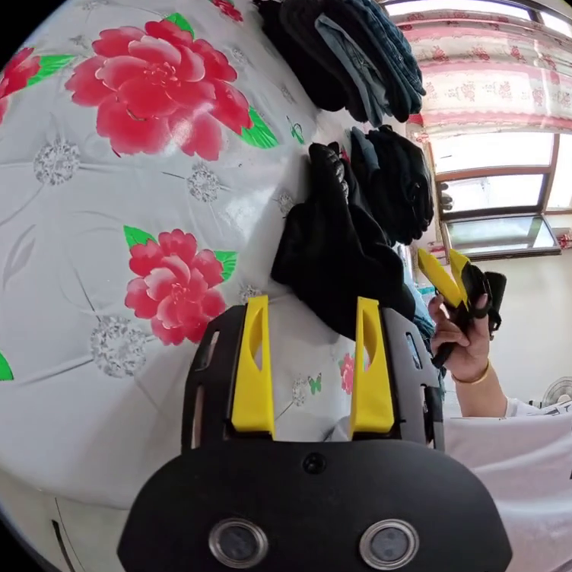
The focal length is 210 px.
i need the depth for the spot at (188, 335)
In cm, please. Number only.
15.3

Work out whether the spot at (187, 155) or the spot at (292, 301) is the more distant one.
spot at (292, 301)

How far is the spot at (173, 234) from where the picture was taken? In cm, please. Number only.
15.5

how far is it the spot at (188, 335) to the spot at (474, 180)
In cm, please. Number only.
317.5

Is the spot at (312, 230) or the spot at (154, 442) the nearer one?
spot at (154, 442)

